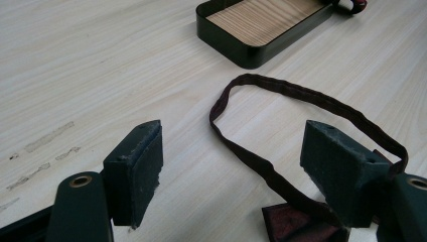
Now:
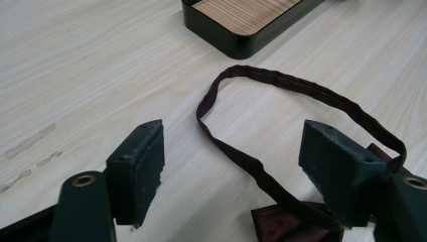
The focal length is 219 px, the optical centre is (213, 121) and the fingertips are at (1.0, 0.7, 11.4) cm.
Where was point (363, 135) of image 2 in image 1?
[366, 142]
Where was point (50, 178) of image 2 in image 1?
[68, 172]
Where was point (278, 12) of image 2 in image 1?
[285, 27]
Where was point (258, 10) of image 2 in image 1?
[266, 25]
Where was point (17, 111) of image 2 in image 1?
[38, 108]
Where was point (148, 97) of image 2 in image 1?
[162, 100]
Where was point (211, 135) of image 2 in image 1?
[223, 136]
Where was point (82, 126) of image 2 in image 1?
[99, 124]
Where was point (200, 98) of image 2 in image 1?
[213, 102]
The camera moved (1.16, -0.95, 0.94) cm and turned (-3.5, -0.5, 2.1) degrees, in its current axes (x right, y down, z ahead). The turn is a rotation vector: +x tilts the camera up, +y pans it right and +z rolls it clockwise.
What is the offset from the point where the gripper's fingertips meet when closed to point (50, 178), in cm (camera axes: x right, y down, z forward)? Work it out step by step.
Same point in image 1: (68, 172)
Lens distortion: small
Corrected for the turn = (68, 172) rotated by (3.5, 0.5, -2.1) degrees = (74, 163)
Disparity in x = 74 − 50 = 24 px
Pixels from centre = 74 − 213 = -139 px
Depth = (focal length × move right − pixels from centre × move ahead) / disparity = (219 × 1.16 − (-139) × 0.94) / 24 = (254.04 − (-130.66)) / 24 = 384.7 / 24 = 16.0 cm
Right of the camera ≈ -12.0 cm
Down from the camera ≈ 4.3 cm
From the fingertips = (right, down, depth) − fingertips = (-12.0, 4.3, 16.0) − (1.0, 0.7, 11.4) = (-13.0, 3.6, 4.6) cm
Between the fingers? no
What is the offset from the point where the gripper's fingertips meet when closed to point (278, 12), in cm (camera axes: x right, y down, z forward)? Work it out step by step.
Same point in image 1: (285, 27)
Lens distortion: small
Corrected for the turn = (285, 27) rotated by (3.5, 0.5, -2.1) degrees = (285, 8)
Disparity in x = 285 − 278 = 7 px, too small to triangulate
Estimated depth ≈ 25.8 cm
Right of the camera = (x − centre x) × depth / focal length = (278 − 213) × 25.8 / 219 = 7.7 cm
Down from the camera = (y − centre y) × depth / focal length = (12 − 121) × 25.8 / 219 = -12.8 cm
From the fingertips = (right, down, depth) − fingertips = (7.7, -12.8, 25.8) − (1.0, 0.7, 11.4) = (6.7, -13.5, 14.4) cm
Between the fingers? no
